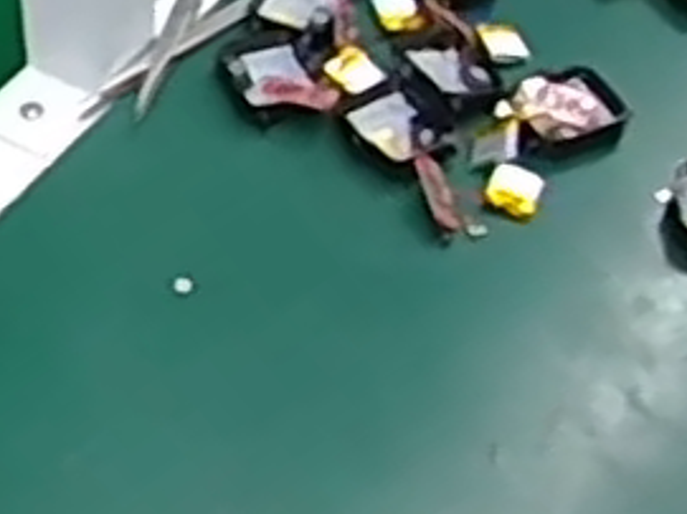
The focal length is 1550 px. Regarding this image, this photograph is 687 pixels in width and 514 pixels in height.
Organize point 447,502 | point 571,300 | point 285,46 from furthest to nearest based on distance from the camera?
1. point 285,46
2. point 571,300
3. point 447,502

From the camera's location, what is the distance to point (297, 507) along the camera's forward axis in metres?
0.509

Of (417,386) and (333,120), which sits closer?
(417,386)

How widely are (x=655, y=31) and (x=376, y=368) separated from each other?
8.60 inches

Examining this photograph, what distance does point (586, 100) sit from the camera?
2.021 ft

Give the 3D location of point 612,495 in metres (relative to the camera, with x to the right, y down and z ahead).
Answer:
(0.088, 0.078, 0.515)

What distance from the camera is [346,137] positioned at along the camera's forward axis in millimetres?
605

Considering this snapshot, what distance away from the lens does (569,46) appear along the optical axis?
64.7 cm

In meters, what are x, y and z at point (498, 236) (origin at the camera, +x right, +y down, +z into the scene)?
(0.058, -0.008, 0.583)

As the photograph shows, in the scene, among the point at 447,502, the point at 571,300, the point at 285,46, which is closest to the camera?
the point at 447,502

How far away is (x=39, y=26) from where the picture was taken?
1.974 feet

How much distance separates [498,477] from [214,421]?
9.6 centimetres

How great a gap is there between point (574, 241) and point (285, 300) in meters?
0.114

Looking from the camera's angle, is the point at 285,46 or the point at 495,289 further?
the point at 285,46

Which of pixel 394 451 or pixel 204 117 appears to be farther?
pixel 204 117

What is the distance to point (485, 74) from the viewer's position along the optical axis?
2.079 feet

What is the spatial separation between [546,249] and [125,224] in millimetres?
157

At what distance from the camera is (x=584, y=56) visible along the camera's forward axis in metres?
0.640

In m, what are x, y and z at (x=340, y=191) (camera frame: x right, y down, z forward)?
(-0.001, -0.025, 0.585)

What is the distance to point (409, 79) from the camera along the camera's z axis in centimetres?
62.5

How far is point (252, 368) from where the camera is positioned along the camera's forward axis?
53.8 centimetres

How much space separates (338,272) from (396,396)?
54 mm

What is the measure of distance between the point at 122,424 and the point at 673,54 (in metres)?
0.286
